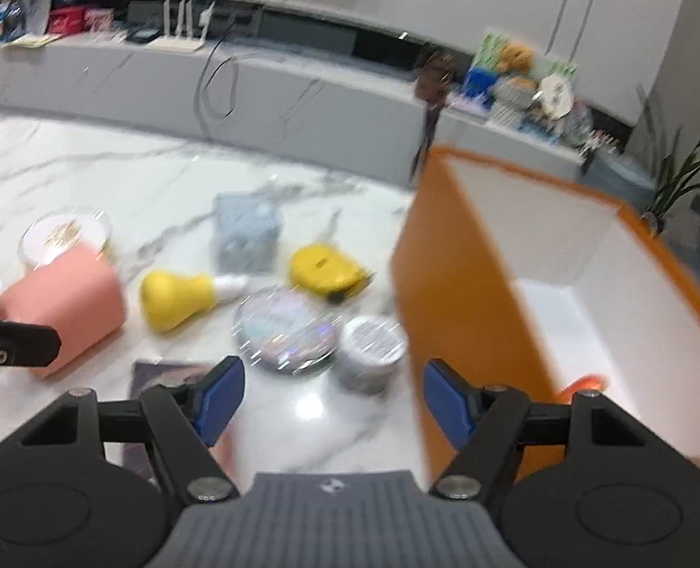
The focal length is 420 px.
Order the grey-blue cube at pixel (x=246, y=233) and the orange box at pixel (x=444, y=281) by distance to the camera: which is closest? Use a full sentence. From the camera's viewpoint, the closer of the grey-blue cube at pixel (x=246, y=233) and the orange box at pixel (x=444, y=281) is the orange box.
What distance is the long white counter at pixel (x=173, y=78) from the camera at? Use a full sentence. The distance from the camera to the long white counter at pixel (x=173, y=78) is 126.3 cm.
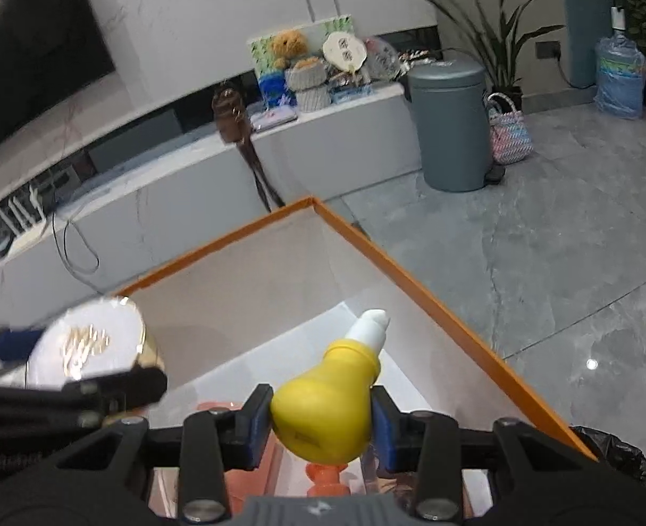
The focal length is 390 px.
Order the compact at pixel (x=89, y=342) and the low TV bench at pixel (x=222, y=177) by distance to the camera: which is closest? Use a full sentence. From the camera's viewpoint, the closer of the compact at pixel (x=89, y=342) and the low TV bench at pixel (x=222, y=177) is the compact.
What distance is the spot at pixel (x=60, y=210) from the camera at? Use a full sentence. The distance from the camera to the spot at pixel (x=60, y=210) is 133.9 cm.
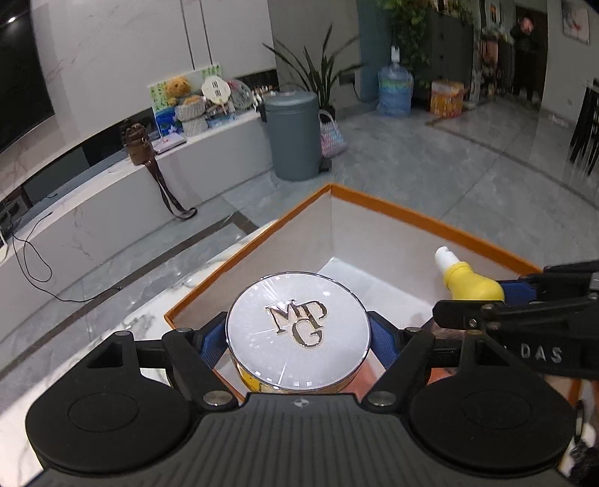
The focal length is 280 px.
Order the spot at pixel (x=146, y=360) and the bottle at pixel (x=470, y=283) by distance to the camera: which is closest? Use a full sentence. From the camera's viewpoint, the closer of the spot at pixel (x=146, y=360) and the bottle at pixel (x=470, y=283) is the spot at pixel (x=146, y=360).
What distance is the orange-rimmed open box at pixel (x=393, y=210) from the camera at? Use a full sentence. The distance from the camera to the orange-rimmed open box at pixel (x=393, y=210) is 25.9 cm.
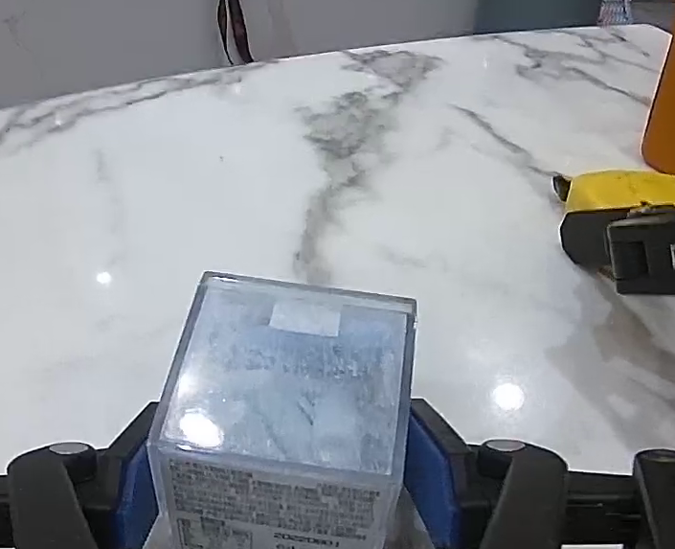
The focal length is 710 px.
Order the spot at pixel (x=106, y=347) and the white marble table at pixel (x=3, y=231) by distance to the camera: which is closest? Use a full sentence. From the camera's viewpoint, the closer of the spot at pixel (x=106, y=347) and the white marble table at pixel (x=3, y=231) is the spot at pixel (x=106, y=347).
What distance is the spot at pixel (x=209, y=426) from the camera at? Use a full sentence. The distance from the camera to the spot at pixel (x=209, y=426) is 11.4 cm.
